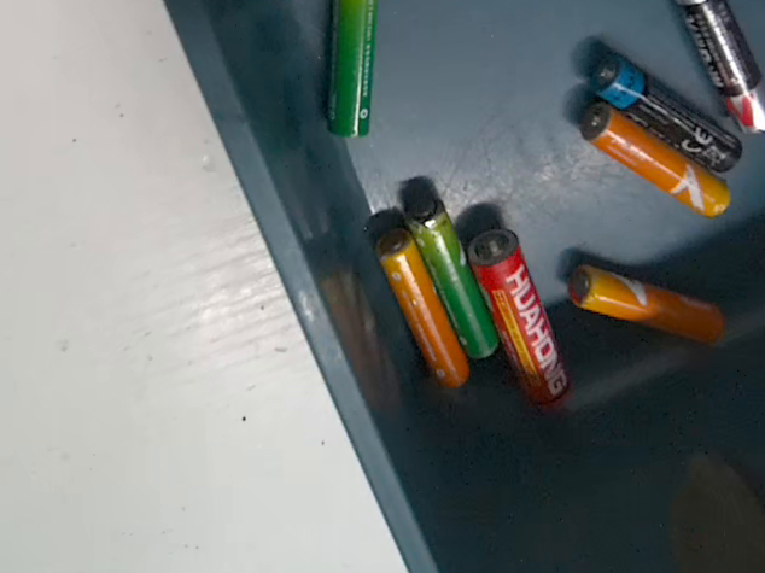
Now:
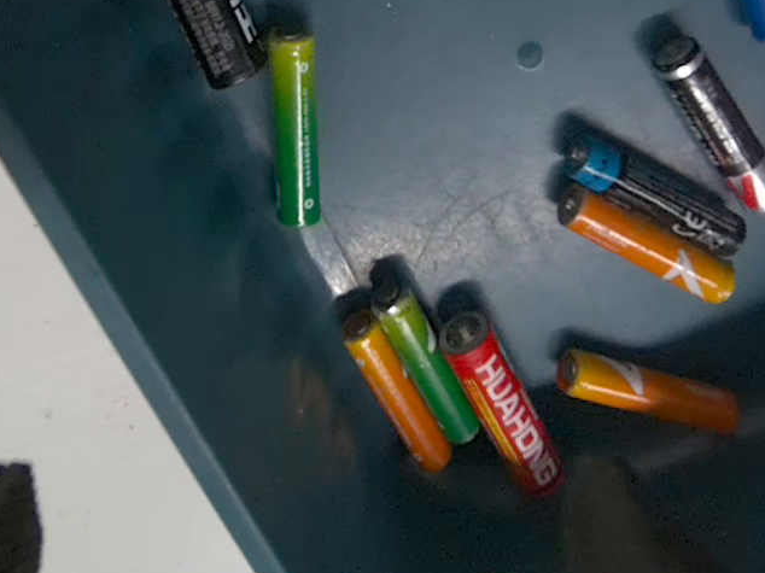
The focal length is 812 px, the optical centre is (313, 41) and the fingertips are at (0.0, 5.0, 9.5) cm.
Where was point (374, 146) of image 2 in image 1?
[421, 63]
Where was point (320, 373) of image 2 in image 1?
[362, 286]
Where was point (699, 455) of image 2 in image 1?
[683, 364]
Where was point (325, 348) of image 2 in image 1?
[363, 262]
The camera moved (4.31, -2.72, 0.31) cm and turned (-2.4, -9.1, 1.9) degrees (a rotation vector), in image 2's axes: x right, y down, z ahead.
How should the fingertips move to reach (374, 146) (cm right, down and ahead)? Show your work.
In image 1: (421, 63)
Lens distortion: small
With the camera's turn undone = (421, 63) rotated by (2.4, 9.1, -1.9) degrees = (556, 23)
Parallax in x = 556 - 374 = 182 px
Pixels from centre = 556 - 313 = 243 px
Depth = (focal length * move right - pixels from centre * move ahead) / parallax = (812 * 4.31 - 243 * 0.31) / 182 = (3499.72 - 75.33) / 182 = 3424.39 / 182 = 18.8 cm
Right of the camera = (x - centre x) * depth / focal length = (374 - 313) * 18.8 / 812 = 1.4 cm
Down from the camera = (y - centre y) * depth / focal length = (146 - 41) * 18.8 / 812 = 2.4 cm
From the fingertips = (right, down, depth) - fingertips = (1.4, 2.4, 18.8) - (0.0, 5.0, 9.5) = (1.4, -2.6, 9.3) cm
Is that point where the fingertips would close? no
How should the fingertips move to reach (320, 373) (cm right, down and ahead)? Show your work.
In image 1: (362, 286)
Lens distortion: small
With the camera's turn undone = (362, 286) rotated by (2.4, 9.1, -1.9) degrees = (500, 251)
Parallax in x = 500 - 320 = 180 px
Pixels from centre = 500 - 313 = 187 px
Depth = (focal length * move right - pixels from centre * move ahead) / parallax = (812 * 4.31 - 187 * 0.31) / 180 = (3499.72 - 57.97) / 180 = 3441.75 / 180 = 19.1 cm
Right of the camera ~ 0.2 cm
Down from the camera ~ 7.3 cm
From the fingertips = (right, down, depth) - fingertips = (0.2, 7.3, 19.1) - (0.0, 5.0, 9.5) = (0.2, 2.3, 9.6) cm
Is that point where the fingertips would close? no
